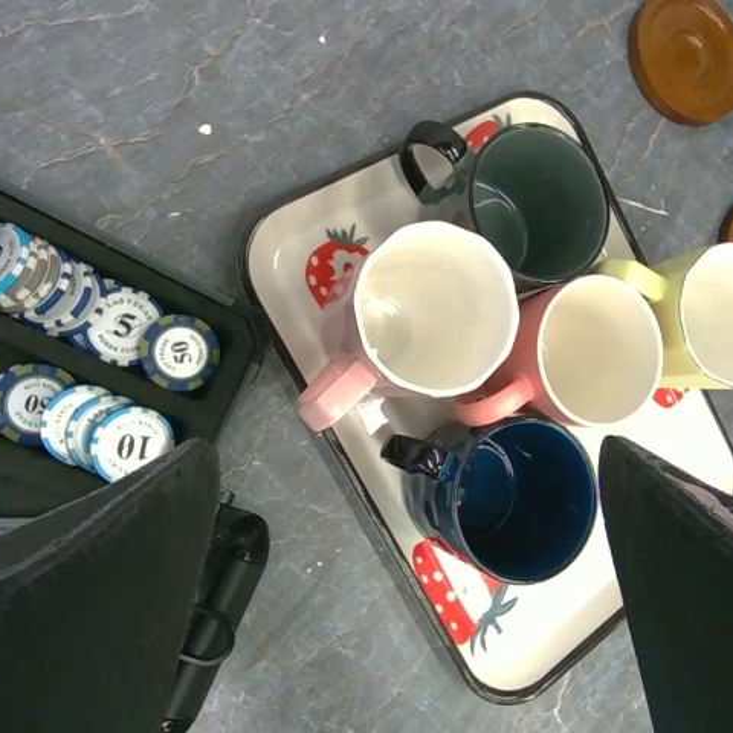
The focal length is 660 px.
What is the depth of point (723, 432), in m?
0.506
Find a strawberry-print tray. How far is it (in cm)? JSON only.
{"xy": [518, 632], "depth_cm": 44.0}
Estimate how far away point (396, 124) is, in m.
0.433
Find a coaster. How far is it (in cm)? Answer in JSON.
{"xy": [684, 38], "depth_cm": 51.9}
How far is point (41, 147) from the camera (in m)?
0.357
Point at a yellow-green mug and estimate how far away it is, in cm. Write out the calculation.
Location: (715, 293)
Edge pixels: (687, 254), (707, 389)
Span in the image = √((707 − 687)² + (389 − 254)²) = 136 px
Real span ≈ 7.8 cm
Depth = focal length × real span / span in the image = 660 × 7.8 / 136 = 37.9 cm
